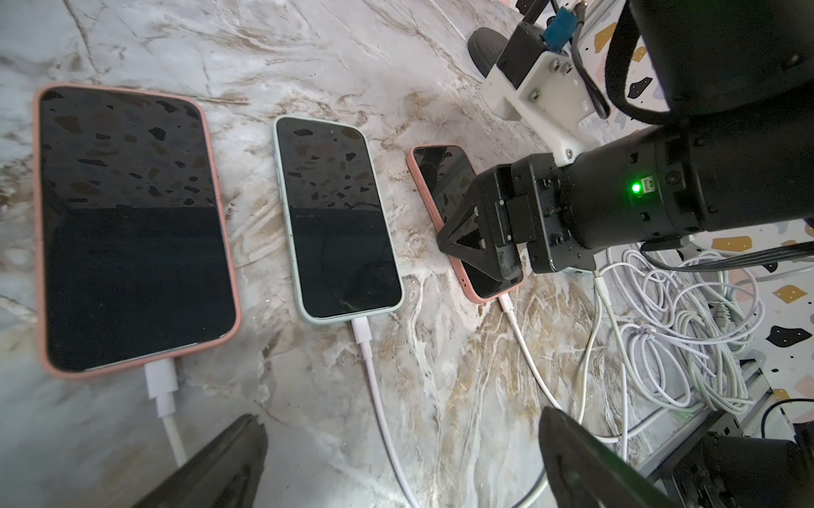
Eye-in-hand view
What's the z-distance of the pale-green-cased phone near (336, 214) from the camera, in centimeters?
roughly 20.0 cm
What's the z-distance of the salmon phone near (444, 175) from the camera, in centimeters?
roughly 26.7 cm
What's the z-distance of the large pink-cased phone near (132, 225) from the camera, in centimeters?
roughly 14.4 cm
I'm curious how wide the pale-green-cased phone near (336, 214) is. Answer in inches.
roughly 2.7 in
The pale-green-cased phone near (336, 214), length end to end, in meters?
roughly 0.146 m
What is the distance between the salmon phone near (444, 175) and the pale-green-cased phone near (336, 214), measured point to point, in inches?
roughly 4.6 in
